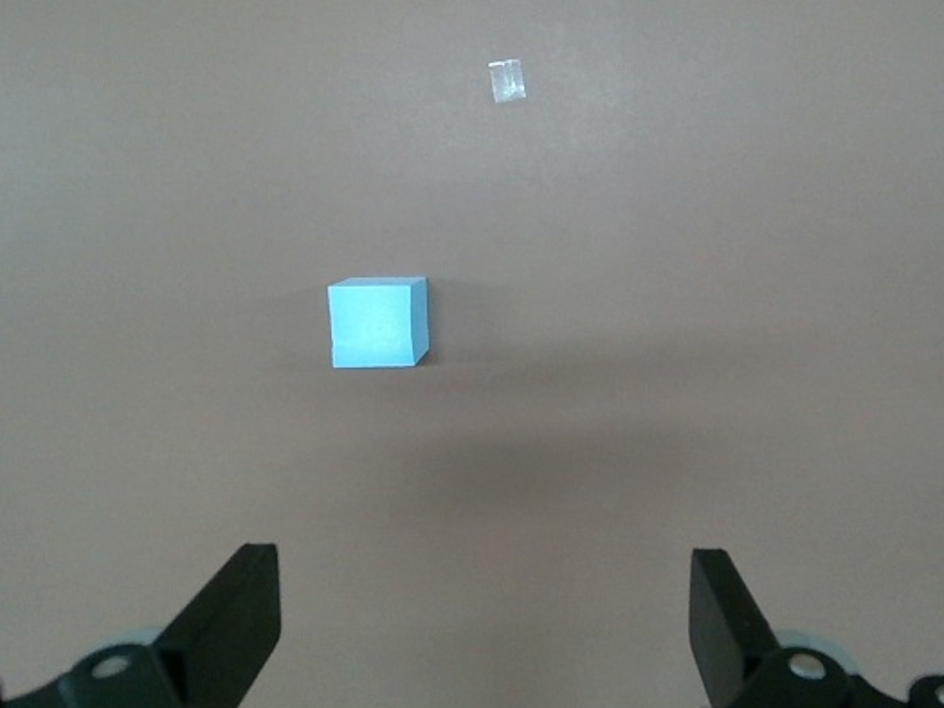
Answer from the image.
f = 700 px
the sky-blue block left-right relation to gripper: left
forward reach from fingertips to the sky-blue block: 34 centimeters
